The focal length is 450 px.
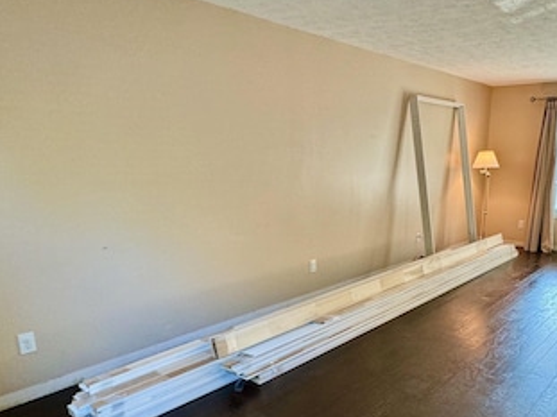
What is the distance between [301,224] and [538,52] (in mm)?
2713

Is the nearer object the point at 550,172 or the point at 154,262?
the point at 154,262

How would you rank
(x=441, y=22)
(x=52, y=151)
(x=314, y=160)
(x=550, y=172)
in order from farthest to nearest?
1. (x=550, y=172)
2. (x=314, y=160)
3. (x=441, y=22)
4. (x=52, y=151)

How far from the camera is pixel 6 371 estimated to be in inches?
102

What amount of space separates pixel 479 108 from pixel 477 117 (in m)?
0.12

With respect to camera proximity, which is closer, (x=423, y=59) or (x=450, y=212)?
(x=423, y=59)

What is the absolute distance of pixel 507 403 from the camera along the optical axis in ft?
7.15

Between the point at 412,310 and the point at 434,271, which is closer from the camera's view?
the point at 412,310

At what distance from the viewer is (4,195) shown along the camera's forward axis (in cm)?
257

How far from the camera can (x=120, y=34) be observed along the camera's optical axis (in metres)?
2.94

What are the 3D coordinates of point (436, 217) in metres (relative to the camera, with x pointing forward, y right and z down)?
(5.69, 2.08, 0.14)

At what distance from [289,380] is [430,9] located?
2.57 m

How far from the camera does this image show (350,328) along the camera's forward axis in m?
3.32

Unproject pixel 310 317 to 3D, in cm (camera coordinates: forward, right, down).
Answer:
(334, 26, 84)

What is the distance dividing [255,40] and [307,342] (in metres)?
2.17

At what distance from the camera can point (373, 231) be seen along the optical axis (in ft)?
15.5

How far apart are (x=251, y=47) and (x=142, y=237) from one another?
1.55 m

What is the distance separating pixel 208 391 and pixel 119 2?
222cm

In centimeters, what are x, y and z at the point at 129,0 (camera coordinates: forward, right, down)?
(297, -77, -110)

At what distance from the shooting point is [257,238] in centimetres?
365

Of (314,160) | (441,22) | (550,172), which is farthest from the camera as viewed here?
(550,172)

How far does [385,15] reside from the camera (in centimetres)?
330

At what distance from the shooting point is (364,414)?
2220 millimetres
